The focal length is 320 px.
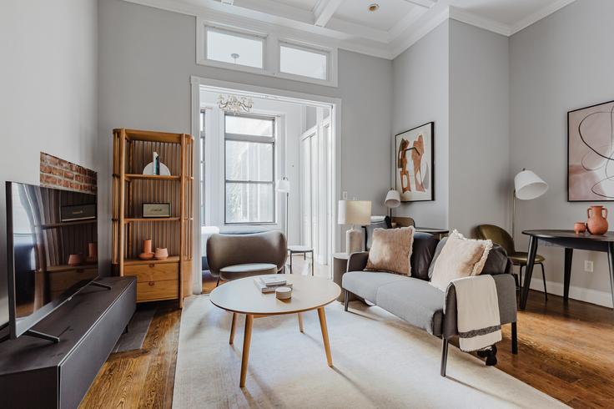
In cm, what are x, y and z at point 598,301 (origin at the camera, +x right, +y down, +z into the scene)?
(299, 100, 327)

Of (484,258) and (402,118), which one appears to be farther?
(402,118)

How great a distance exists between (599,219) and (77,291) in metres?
4.18

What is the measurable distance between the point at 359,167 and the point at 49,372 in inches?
158

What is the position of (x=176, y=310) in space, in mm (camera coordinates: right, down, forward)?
(-1289, 1050, 3143)

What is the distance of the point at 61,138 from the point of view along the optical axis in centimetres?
247

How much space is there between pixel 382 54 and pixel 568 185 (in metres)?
2.96

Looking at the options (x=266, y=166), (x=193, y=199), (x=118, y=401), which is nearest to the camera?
(x=118, y=401)

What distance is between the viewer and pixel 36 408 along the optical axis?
48.7 inches

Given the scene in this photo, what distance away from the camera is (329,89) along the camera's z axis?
4.45 m

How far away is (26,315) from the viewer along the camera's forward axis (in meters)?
1.45

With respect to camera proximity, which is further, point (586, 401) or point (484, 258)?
point (484, 258)

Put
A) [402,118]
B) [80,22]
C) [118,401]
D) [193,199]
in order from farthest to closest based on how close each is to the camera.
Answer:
1. [402,118]
2. [193,199]
3. [80,22]
4. [118,401]

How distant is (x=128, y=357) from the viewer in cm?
219

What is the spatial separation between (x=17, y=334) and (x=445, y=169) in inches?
157

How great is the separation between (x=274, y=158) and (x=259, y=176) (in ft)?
1.70

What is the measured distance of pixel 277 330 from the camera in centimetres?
259

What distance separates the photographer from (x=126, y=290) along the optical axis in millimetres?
2451

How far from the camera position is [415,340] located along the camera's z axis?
239 centimetres

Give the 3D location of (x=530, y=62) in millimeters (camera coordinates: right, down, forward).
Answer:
(2758, -1758, 3934)

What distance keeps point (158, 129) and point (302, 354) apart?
9.46ft

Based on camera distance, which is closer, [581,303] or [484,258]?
[484,258]

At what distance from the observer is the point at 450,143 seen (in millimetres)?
3836
